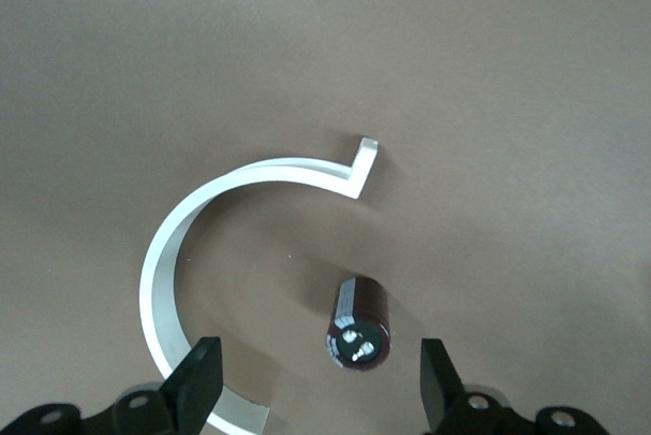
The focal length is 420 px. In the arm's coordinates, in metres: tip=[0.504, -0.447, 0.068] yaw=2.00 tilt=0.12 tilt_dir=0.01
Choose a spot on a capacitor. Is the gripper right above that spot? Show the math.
Capacitor: at (358, 322)
Spot straight below the gripper: (326, 336)
Offset right in the picture ~ 0.015 m
Offset up in the picture ~ 0.008 m
Picture right, in the arm's axes = (cos(yaw), sin(yaw)) = (cos(2.00), sin(2.00)) = (-0.416, 0.909)
Picture up, in the arm's axes = (-sin(yaw), cos(yaw)) = (-0.909, -0.416)
Move = offset right * picture right + offset up * picture up = 0.015 * (-0.416, 0.909) + 0.008 * (-0.909, -0.416) = (-0.014, 0.010) m
Goal = tip + move = (0.504, -0.447) + (-0.014, 0.010) = (0.490, -0.437) m
Distance to move = sqrt((-0.014)**2 + 0.010**2) = 0.017 m
Lined up (within 0.02 m)? 0.017 < 0.02, so yes
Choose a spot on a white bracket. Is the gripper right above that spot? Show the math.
White bracket: at (160, 272)
Spot straight below the gripper: (326, 336)
Offset right in the picture ~ -0.090 m
Offset up in the picture ~ 0.022 m
Picture right, in the arm's axes = (cos(yaw), sin(yaw)) = (cos(2.00), sin(2.00)) = (-0.416, 0.909)
Picture up, in the arm's axes = (-sin(yaw), cos(yaw)) = (-0.909, -0.416)
Move = offset right * picture right + offset up * picture up = -0.090 * (-0.416, 0.909) + 0.022 * (-0.909, -0.416) = (0.017, -0.091) m
Goal = tip + move = (0.504, -0.447) + (0.017, -0.091) = (0.521, -0.538) m
Distance to move = sqrt(0.017**2 + (-0.091)**2) = 0.093 m
Lined up (within 0.02 m)? 0.093 >= 0.02, so no
